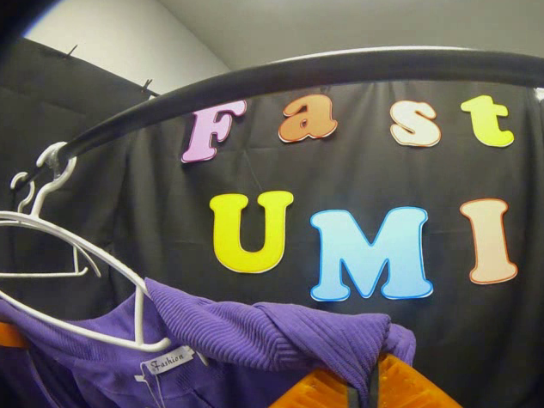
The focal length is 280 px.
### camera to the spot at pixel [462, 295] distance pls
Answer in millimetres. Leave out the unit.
652

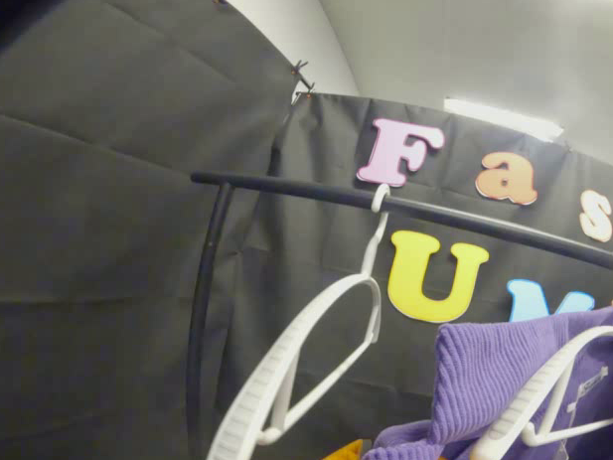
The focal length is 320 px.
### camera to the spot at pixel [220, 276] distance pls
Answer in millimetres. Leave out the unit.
1025

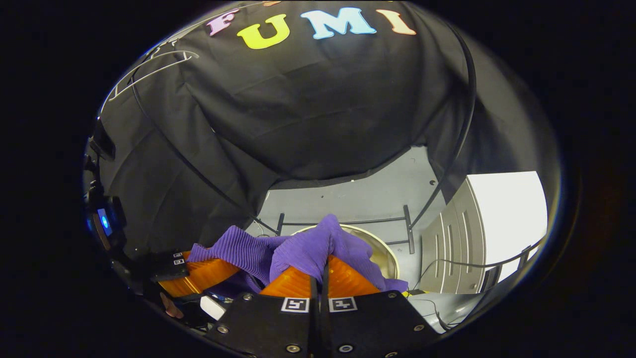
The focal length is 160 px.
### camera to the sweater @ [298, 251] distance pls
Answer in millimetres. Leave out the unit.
115

